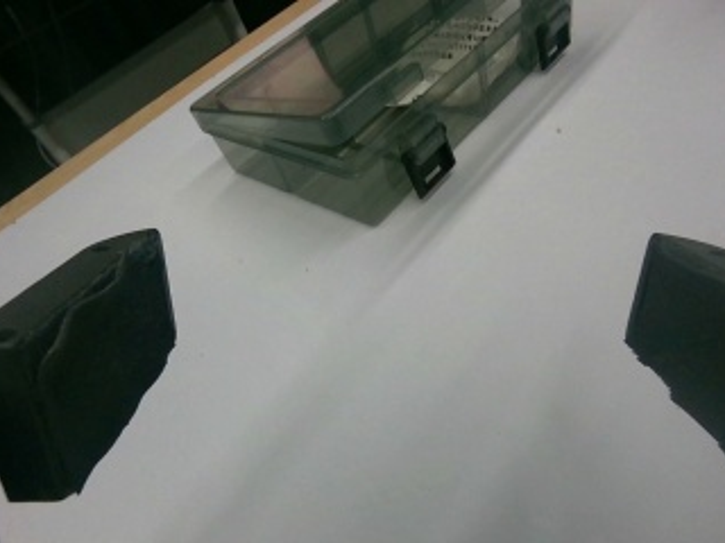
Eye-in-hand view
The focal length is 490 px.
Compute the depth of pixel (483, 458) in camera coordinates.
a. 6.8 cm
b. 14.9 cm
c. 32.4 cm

b

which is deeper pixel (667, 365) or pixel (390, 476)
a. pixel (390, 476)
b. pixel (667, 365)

a

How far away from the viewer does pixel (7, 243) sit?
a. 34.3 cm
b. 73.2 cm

a

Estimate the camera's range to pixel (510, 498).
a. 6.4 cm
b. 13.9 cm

b

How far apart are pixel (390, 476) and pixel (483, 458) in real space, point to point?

2.9 cm

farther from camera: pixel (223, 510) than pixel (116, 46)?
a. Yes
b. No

b

